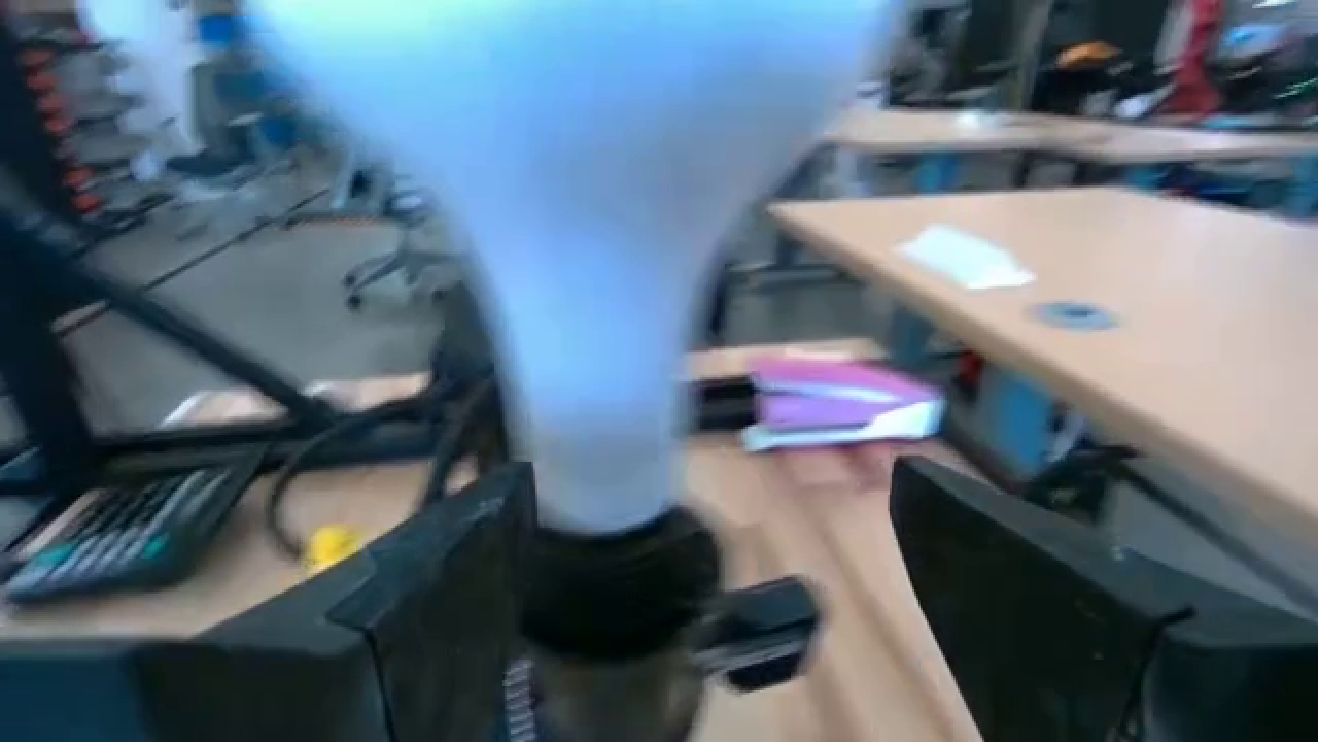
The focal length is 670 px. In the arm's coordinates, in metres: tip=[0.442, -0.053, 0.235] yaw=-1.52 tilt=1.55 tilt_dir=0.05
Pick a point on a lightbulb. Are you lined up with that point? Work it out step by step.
Lightbulb: pixel (587, 248)
Where the gripper would land if lowered straight down: below the image
Gap right in the image ≈ -0.020 m
Gap up in the image ≈ 0.011 m
Image right, in the arm's axes = (cos(yaw), sin(yaw)) = (cos(-1.52), sin(-1.52)) = (0.051, -0.999)
Image up, in the arm's axes = (-sin(yaw), cos(yaw)) = (0.999, 0.051)
Move = gap right * image right + gap up * image up = -0.020 * (0.051, -0.999) + 0.011 * (0.999, 0.051) = (0.010, 0.021) m
Target = tip + move = (0.442, -0.053) + (0.010, 0.021) = (0.452, -0.032) m
Distance to move = sqrt(0.010^2 + 0.021^2) = 0.023 m
Lined up (within 0.02 m)? 0.023 >= 0.02, so no
